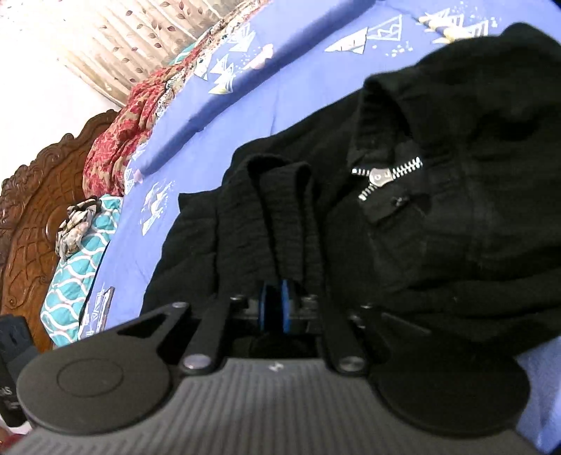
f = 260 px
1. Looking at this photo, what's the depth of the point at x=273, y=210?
About 162 millimeters.
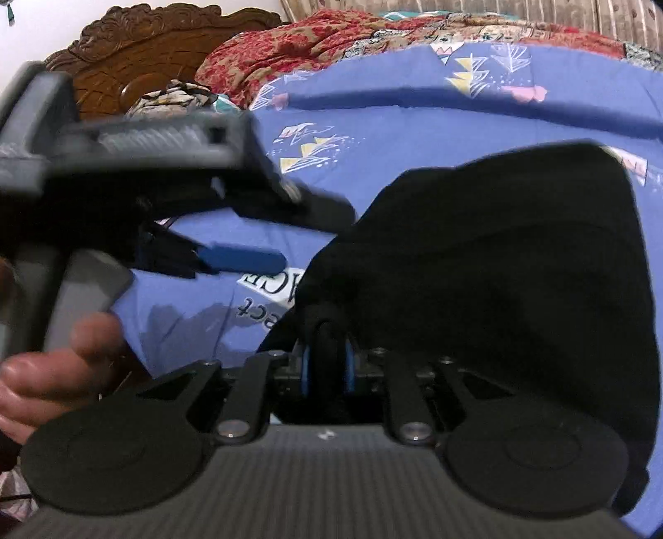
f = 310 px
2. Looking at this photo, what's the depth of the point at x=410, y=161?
About 372 millimeters.
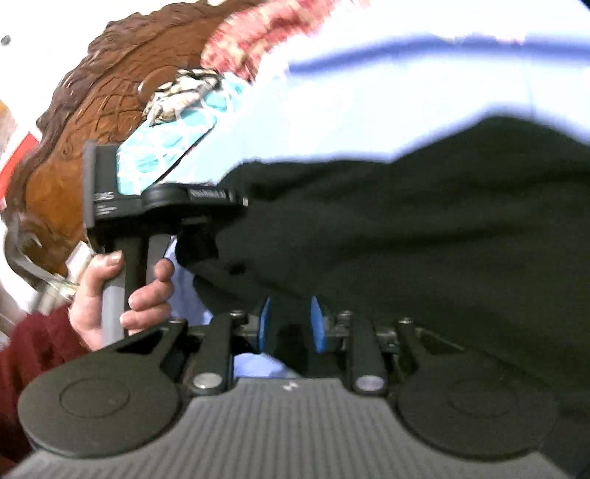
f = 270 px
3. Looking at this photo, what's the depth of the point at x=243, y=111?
About 683 millimeters.
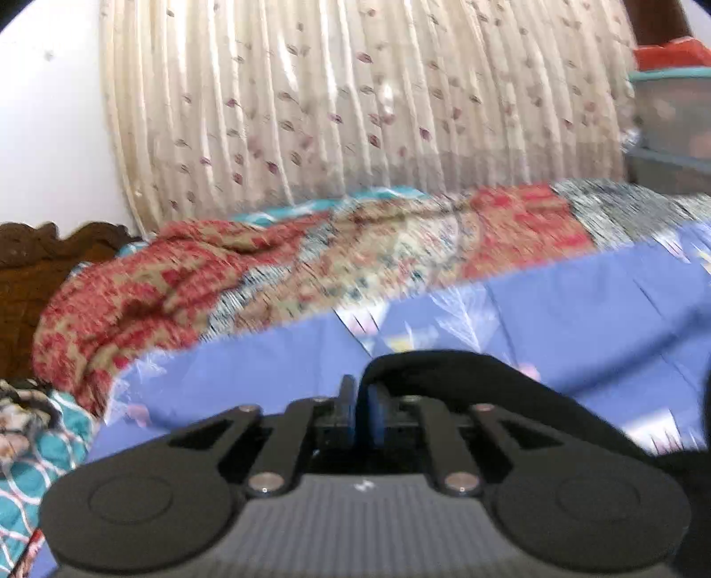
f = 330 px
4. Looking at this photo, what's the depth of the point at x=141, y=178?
About 1081 millimeters.
